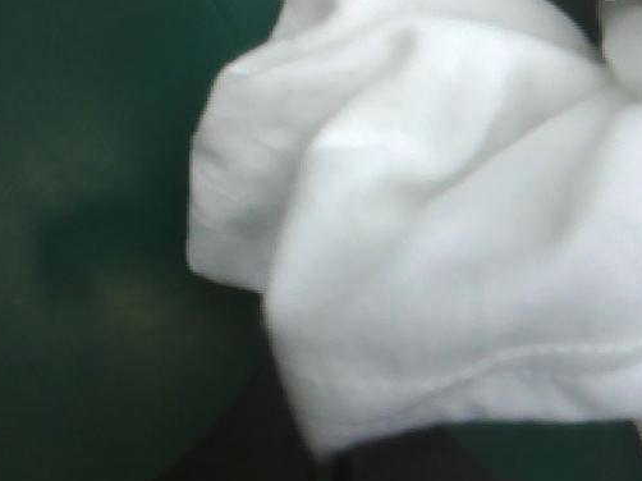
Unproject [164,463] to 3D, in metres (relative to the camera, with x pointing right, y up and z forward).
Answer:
(-0.031, -0.044, 0.129)

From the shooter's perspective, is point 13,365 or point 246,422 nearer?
point 246,422

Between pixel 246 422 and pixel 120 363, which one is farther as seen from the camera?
pixel 120 363

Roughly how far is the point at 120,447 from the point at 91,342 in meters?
0.023

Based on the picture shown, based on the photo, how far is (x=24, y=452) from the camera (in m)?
0.127

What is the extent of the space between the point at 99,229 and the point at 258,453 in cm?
5.5

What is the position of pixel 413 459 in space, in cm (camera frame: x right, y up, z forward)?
(1.0, -2.5, 7.4)

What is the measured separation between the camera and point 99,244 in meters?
0.112

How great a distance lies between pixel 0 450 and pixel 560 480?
11.1 centimetres

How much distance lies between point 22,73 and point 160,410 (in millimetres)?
66

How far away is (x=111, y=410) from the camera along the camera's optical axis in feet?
0.407

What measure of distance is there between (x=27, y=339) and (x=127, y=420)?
2.4cm

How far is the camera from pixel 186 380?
123 mm

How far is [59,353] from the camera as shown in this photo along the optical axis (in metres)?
0.119

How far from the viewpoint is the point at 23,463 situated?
0.420 ft

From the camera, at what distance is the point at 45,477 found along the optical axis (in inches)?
5.10

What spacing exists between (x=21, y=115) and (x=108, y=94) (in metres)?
0.015

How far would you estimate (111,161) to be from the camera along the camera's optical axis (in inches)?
4.20

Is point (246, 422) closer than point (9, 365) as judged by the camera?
Yes

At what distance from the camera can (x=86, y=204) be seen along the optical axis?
10.9 cm

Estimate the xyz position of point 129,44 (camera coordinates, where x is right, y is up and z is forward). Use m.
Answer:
(-0.031, 0.032, 0.100)
